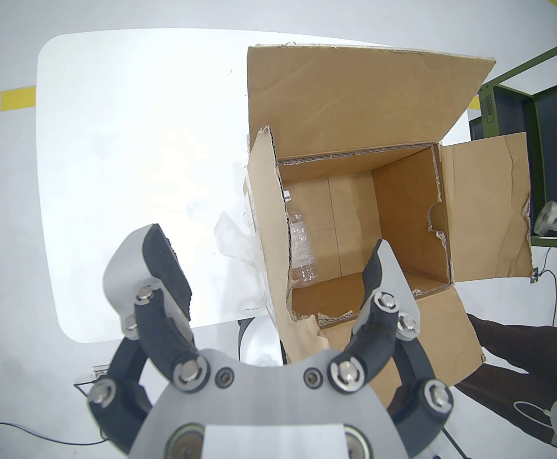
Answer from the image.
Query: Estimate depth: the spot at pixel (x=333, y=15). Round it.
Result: 111 cm.
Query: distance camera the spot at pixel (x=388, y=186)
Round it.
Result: 43 cm.
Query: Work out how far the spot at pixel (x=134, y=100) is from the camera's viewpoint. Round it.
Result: 37 cm.
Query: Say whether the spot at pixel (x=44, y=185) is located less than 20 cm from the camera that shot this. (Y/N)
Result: N.
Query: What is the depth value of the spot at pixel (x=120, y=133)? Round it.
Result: 37 cm.
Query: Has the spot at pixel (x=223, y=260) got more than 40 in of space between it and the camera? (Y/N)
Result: N.
